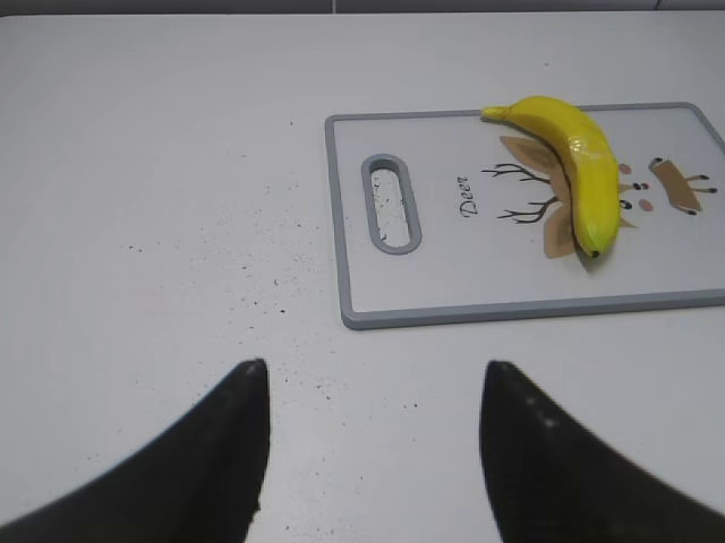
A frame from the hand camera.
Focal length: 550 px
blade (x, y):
blade not found
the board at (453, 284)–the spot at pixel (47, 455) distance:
28.0 cm
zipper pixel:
no zipper in view
